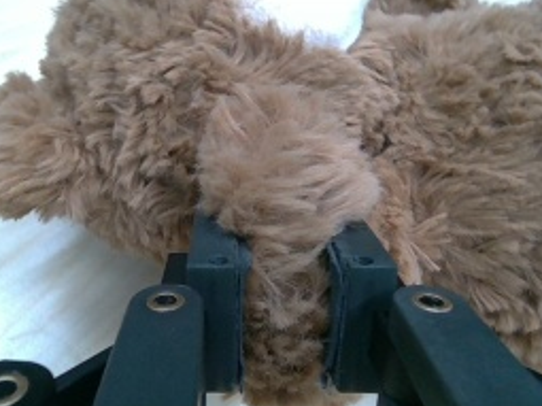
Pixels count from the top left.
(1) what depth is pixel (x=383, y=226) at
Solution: approximately 106 millimeters
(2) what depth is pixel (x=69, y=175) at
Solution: approximately 119 millimeters
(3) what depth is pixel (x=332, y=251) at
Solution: approximately 86 millimeters
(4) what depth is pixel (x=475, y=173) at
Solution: approximately 108 millimeters
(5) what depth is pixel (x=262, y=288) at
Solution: approximately 87 millimeters
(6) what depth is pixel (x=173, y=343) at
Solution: approximately 62 millimeters
